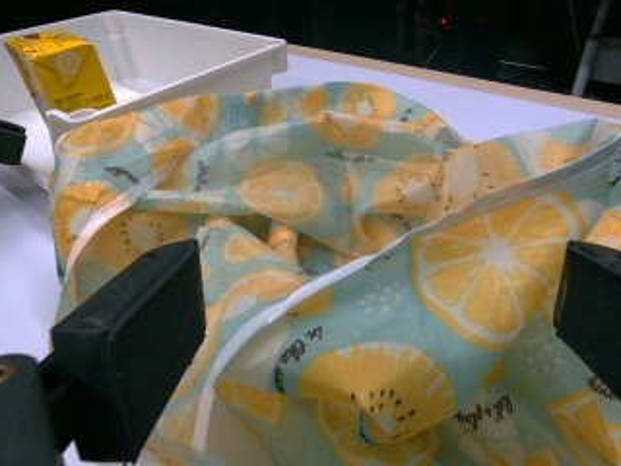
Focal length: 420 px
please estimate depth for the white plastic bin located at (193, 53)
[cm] 45.6
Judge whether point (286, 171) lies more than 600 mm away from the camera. No
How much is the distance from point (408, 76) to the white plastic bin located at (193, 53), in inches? 10.0
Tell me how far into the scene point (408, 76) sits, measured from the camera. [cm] 51.9
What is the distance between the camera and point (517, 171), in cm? 13.8
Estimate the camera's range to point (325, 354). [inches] 4.3
